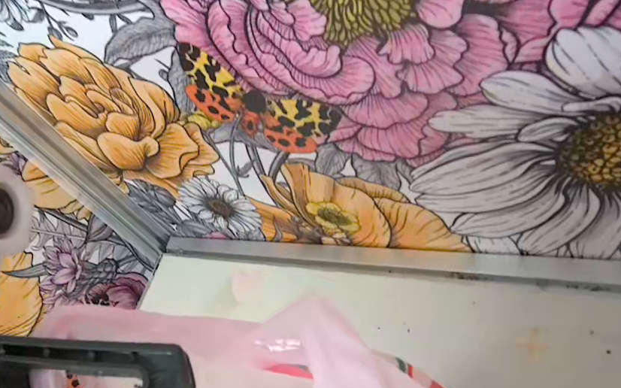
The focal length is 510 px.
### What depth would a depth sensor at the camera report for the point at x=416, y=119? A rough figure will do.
443 mm

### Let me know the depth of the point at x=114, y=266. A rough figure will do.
773 mm

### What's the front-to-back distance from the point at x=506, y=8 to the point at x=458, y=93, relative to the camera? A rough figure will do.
61 mm

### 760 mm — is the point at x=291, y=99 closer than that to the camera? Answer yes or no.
yes

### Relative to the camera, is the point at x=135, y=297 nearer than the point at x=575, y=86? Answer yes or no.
no

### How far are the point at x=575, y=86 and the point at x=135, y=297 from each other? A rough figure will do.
663 mm

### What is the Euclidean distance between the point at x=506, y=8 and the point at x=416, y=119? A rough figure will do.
107 mm

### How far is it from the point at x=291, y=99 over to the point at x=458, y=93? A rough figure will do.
135 mm

